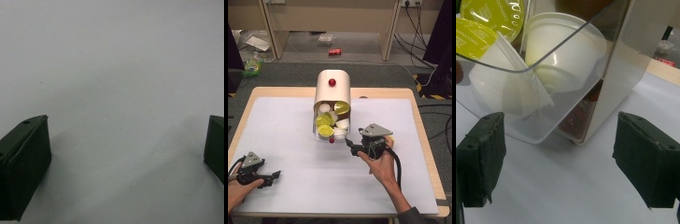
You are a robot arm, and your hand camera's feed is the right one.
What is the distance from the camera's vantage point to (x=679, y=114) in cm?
29.8

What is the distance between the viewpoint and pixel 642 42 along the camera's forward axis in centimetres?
19.0

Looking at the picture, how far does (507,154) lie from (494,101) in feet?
0.458

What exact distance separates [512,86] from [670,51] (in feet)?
6.962

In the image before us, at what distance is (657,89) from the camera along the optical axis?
1.092ft

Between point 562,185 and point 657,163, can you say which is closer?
point 657,163

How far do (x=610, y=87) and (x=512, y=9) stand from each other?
0.099m

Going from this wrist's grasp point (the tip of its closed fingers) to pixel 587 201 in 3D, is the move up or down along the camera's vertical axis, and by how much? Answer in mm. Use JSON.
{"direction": "down", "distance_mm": 77}

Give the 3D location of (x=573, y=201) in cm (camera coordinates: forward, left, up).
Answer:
(19.1, -0.5, -8.4)

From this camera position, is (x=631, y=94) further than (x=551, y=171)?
Yes

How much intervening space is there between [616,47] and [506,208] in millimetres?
160

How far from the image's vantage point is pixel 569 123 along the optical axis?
20.2 cm

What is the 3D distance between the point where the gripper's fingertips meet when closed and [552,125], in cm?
0.5

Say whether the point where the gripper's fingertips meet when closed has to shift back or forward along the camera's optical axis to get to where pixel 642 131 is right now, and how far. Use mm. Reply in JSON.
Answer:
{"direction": "back", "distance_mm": 30}

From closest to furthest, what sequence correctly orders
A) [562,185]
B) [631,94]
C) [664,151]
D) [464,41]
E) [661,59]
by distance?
[664,151], [464,41], [562,185], [631,94], [661,59]

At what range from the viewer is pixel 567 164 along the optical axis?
0.710ft

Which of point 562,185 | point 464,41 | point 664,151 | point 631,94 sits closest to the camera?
point 664,151

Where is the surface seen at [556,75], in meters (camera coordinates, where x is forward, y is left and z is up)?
(0.095, 0.006, 0.017)

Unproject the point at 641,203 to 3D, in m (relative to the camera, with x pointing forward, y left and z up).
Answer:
(0.201, -0.068, -0.087)

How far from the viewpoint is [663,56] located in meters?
1.877

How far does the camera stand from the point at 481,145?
0.065 metres

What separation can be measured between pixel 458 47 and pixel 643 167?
0.102m

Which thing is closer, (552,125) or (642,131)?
(642,131)

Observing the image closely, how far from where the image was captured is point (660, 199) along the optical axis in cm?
7.6

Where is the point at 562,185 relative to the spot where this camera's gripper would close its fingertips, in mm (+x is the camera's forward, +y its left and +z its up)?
(87, 0, -65)

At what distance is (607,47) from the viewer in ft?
0.440
